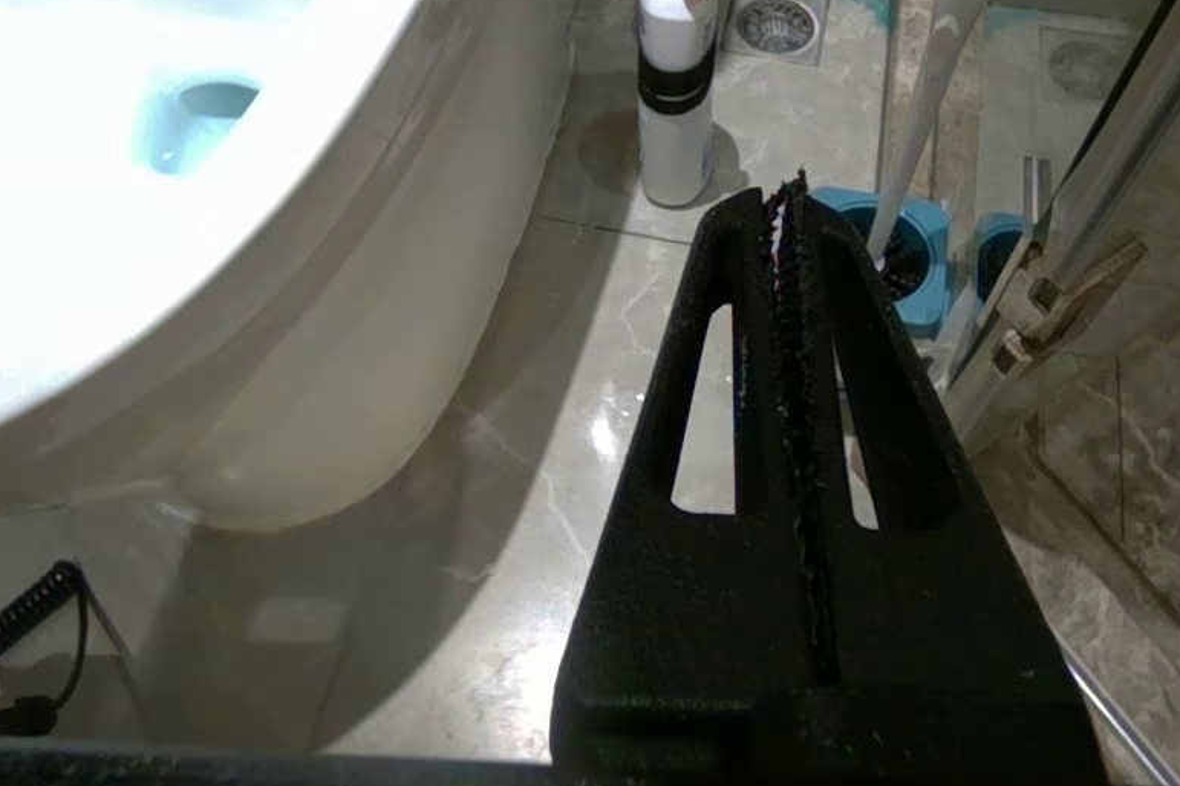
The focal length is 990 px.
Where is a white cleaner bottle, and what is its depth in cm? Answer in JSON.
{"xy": [675, 72], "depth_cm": 71.1}
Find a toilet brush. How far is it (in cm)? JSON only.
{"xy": [954, 28], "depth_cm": 47.6}
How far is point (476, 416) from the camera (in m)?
0.743
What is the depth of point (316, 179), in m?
0.412
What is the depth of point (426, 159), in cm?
55.3
